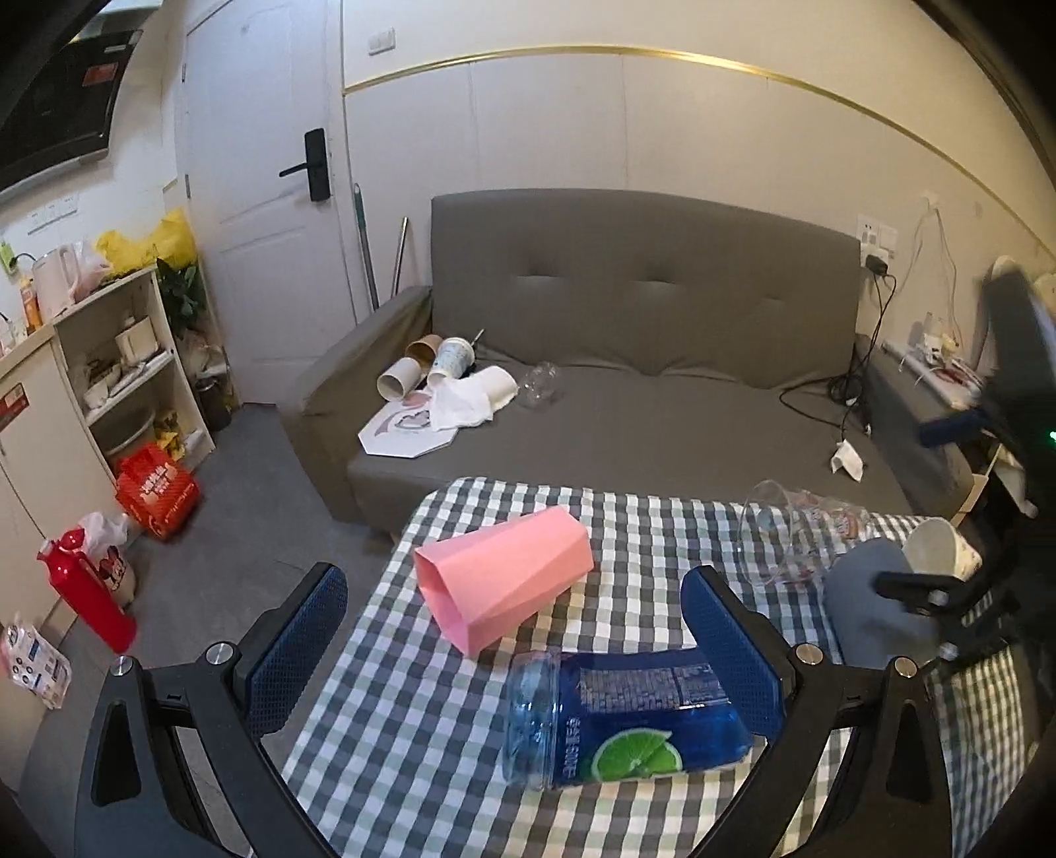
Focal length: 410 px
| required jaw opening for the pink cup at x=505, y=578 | 0.059 meters |
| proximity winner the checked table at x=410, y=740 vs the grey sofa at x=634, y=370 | the checked table |
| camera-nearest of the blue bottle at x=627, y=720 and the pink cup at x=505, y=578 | the blue bottle |
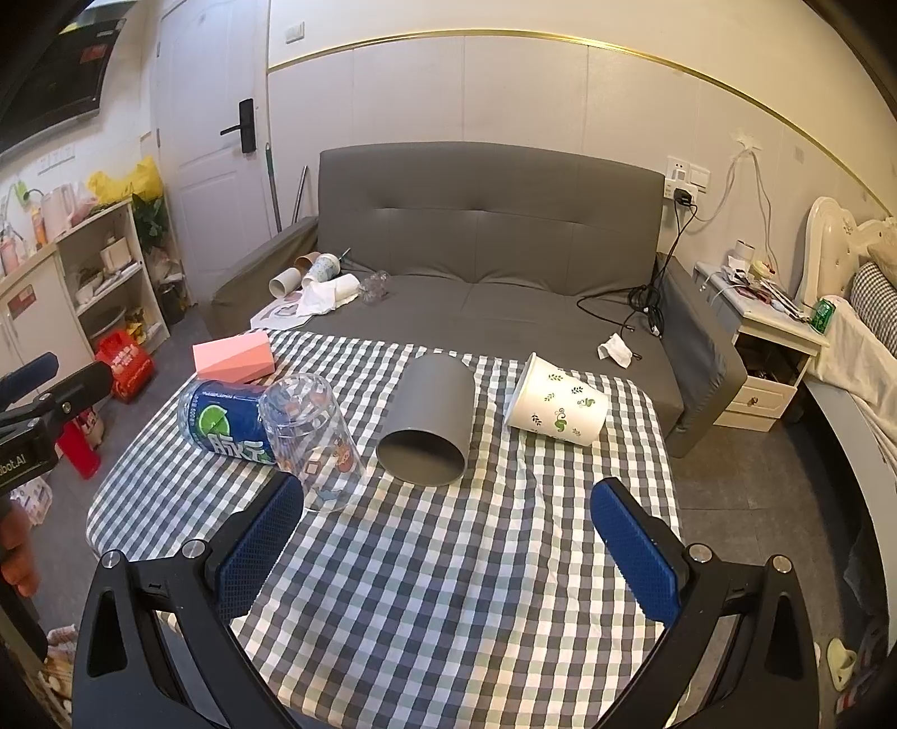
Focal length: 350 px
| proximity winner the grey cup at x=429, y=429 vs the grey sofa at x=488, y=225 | the grey cup |
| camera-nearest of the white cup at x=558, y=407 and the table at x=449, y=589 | the table |
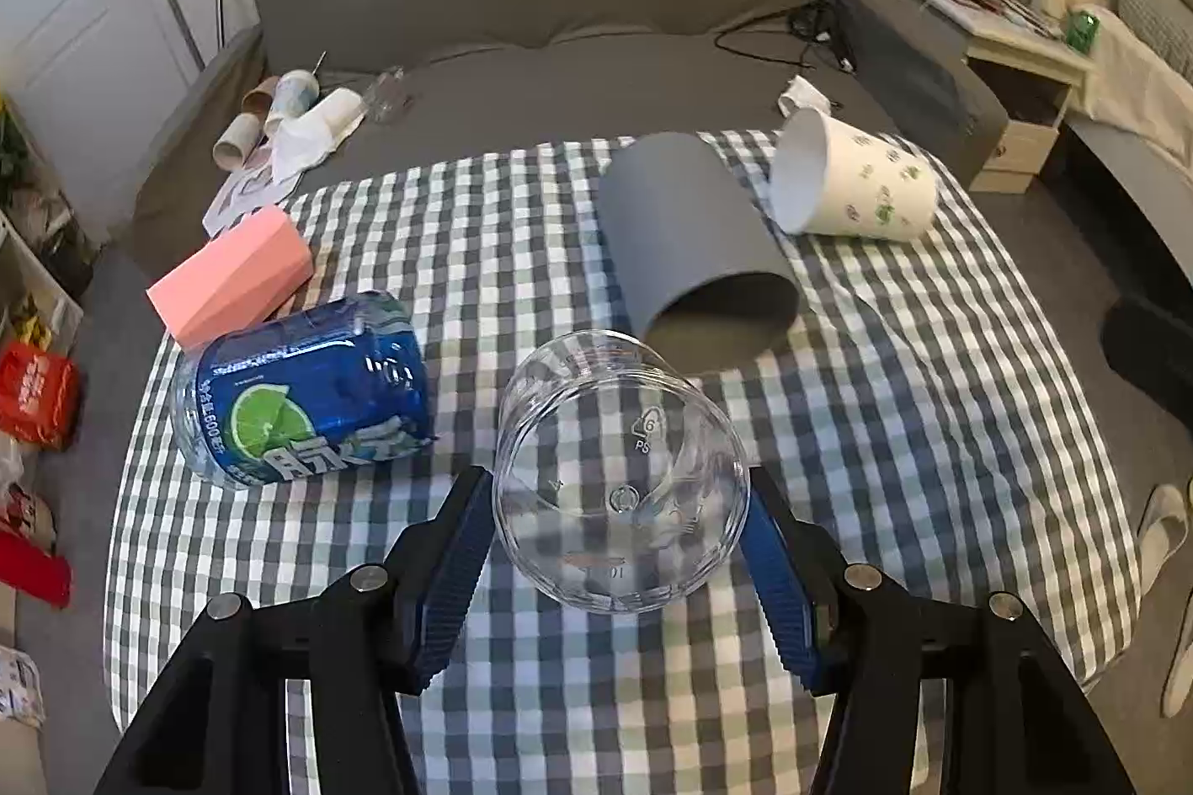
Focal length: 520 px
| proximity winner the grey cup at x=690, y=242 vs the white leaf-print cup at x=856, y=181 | the grey cup |
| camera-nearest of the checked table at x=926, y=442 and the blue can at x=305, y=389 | the blue can |
